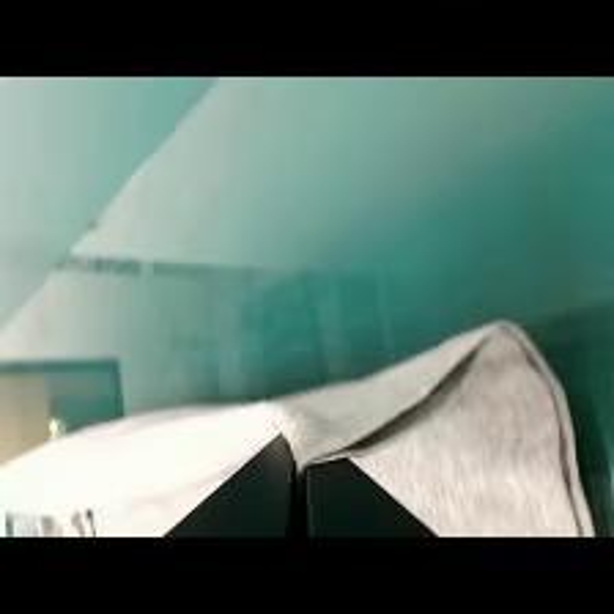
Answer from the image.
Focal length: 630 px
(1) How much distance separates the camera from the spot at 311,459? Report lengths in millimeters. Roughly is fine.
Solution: About 167 millimeters.
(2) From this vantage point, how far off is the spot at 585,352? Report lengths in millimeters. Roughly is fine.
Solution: About 208 millimeters.
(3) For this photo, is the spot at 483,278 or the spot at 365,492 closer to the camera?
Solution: The spot at 365,492.
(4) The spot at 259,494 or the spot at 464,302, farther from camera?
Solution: The spot at 464,302.
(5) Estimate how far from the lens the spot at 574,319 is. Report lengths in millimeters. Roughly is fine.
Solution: About 211 millimeters.
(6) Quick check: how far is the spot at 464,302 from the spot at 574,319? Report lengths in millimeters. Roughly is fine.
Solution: About 44 millimeters.
